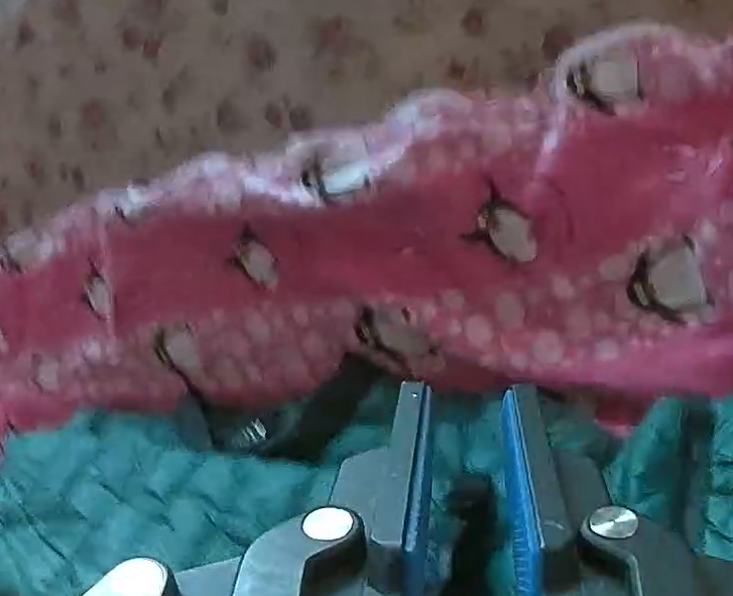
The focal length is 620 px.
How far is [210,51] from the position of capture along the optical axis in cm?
45.5

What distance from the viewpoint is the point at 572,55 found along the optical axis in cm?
35.6

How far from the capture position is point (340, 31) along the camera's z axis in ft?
1.356

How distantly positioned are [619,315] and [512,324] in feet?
0.224

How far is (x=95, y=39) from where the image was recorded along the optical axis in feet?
1.634

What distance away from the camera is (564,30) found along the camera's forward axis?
0.372 meters

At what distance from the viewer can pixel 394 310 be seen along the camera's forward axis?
40.8 cm

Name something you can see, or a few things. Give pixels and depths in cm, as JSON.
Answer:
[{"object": "sleeve cuff", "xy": [471, 528], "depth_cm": 29.5}, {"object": "jacket", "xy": [128, 508], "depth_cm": 36.9}]

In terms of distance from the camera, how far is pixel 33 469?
0.433 meters

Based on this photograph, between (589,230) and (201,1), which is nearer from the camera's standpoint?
(589,230)

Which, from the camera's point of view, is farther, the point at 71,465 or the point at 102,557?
the point at 71,465

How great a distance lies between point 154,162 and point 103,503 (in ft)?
0.917

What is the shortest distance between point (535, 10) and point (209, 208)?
0.878 ft

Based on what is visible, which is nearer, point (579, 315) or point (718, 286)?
point (718, 286)

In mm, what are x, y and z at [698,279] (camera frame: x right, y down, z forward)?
(195, -8, 331)

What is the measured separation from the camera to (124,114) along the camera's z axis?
504 mm

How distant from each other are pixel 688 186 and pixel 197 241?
1.152 feet

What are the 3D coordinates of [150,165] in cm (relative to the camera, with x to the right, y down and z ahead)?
(-18.8, -10.9, 50.4)
